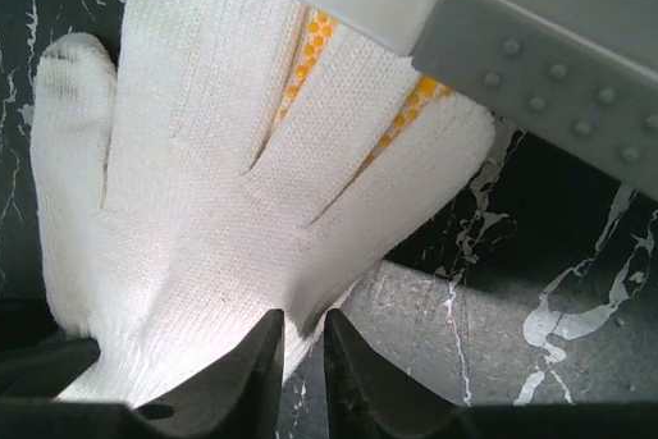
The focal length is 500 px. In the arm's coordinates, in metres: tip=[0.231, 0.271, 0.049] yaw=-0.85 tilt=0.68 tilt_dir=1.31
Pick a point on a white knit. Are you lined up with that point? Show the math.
White knit: at (191, 218)
Where the gripper would land if lowered vertically: (320, 307)
Error right in the picture ~ -0.049 m
Error up in the picture ~ 0.023 m
Picture right, in the arm's axes = (cos(yaw), sin(yaw)) = (cos(-0.85), sin(-0.85)) = (0.660, -0.751)
Picture up, in the arm's axes = (-sin(yaw), cos(yaw)) = (0.751, 0.660)
Move = error right * picture right + error up * picture up = -0.049 * (0.660, -0.751) + 0.023 * (0.751, 0.660) = (-0.015, 0.052) m
Goal = tip + move = (0.231, 0.271) + (-0.015, 0.052) = (0.216, 0.323) m
Distance to move = sqrt((-0.015)**2 + 0.052**2) = 0.054 m
Lined up (within 0.02 m)? 0.054 >= 0.02, so no
